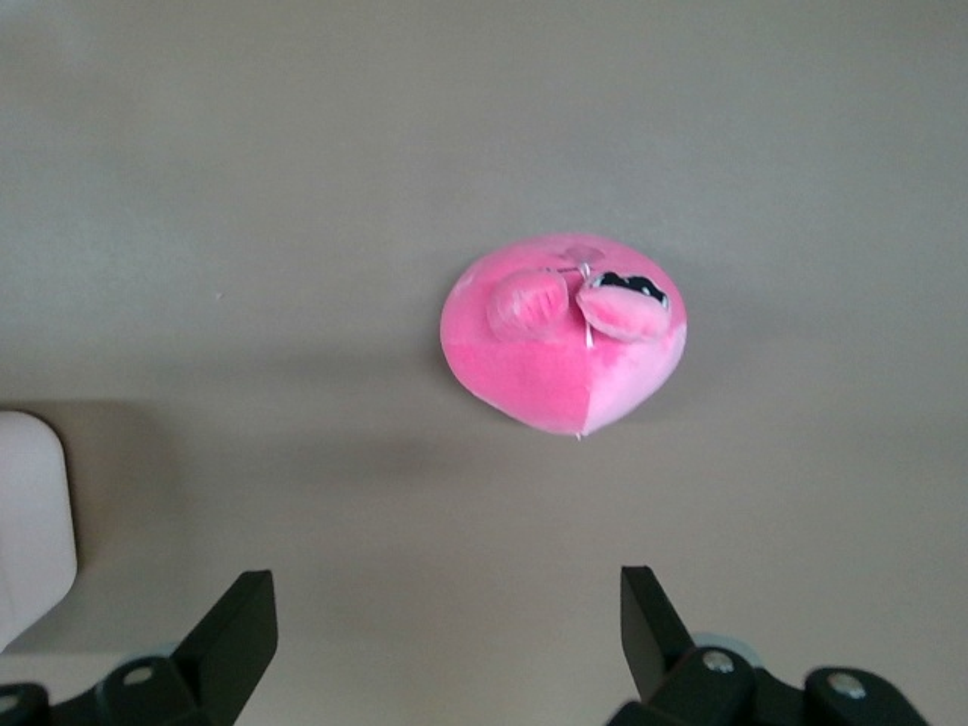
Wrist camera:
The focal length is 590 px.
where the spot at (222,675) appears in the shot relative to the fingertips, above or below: below
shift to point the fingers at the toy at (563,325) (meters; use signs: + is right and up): [+0.061, +0.060]
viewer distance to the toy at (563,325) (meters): 0.376
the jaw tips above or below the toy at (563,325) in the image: below
